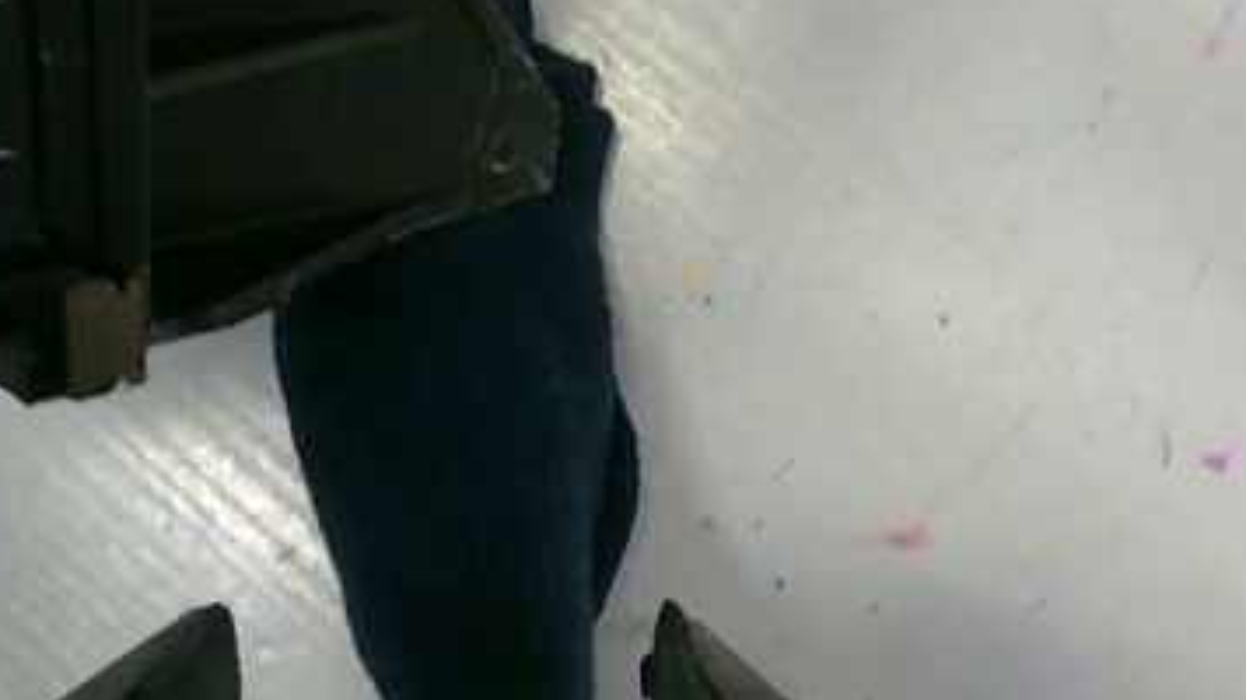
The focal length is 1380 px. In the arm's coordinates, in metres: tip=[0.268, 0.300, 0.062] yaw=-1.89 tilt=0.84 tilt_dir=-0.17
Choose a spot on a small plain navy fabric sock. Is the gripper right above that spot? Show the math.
Small plain navy fabric sock: pixel (474, 488)
Spot straight below the gripper: (484, 613)
Error right in the picture ≈ -0.001 m
Error up in the picture ≈ 0.016 m
Picture right, in the arm's axes = (cos(yaw), sin(yaw)) = (cos(-1.89), sin(-1.89)) = (-0.314, -0.949)
Picture up, in the arm's axes = (-sin(yaw), cos(yaw)) = (0.949, -0.314)
Move = error right × picture right + error up × picture up = -0.001 × (-0.314, -0.949) + 0.016 × (0.949, -0.314) = (0.015, -0.004) m
Goal = tip + move = (0.268, 0.300) + (0.015, -0.004) = (0.283, 0.296) m
Distance to move = √(0.015² + (-0.004)²) = 0.016 m
Lined up (within 0.02 m)? 0.016 < 0.02, so yes
